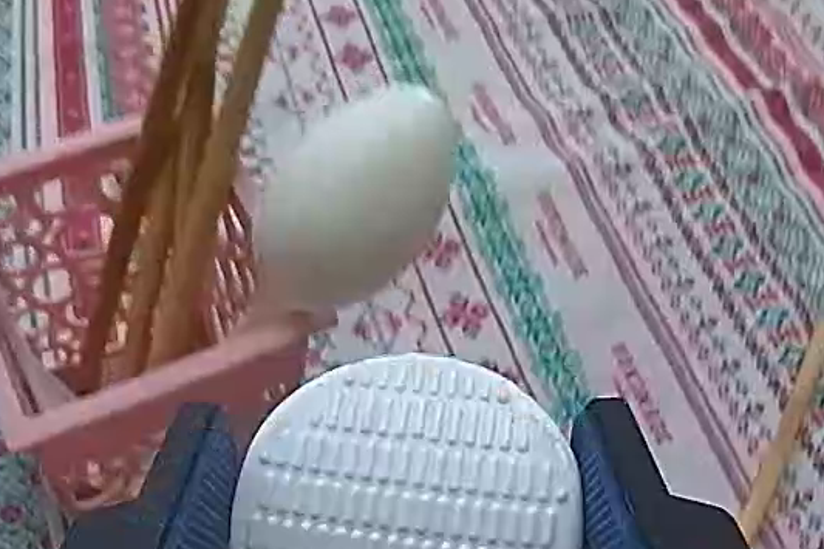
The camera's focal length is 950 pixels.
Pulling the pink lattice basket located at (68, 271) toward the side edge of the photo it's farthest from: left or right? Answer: right
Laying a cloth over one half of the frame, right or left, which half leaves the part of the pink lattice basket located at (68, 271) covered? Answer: left
